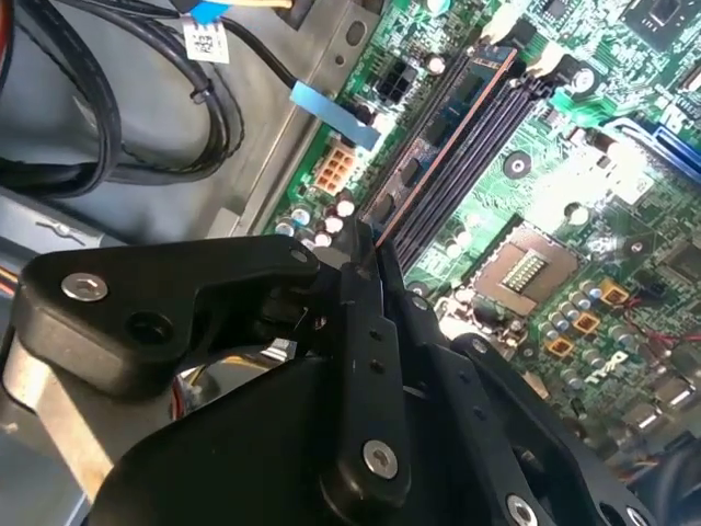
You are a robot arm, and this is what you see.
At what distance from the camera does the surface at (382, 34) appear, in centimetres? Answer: 16.0
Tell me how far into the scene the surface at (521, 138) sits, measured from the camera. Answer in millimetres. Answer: 178
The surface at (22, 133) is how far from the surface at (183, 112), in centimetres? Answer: 7.3
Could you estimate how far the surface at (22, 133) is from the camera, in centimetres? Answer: 19.0
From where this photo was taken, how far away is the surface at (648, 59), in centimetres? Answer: 16.4
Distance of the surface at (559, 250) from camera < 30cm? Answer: yes
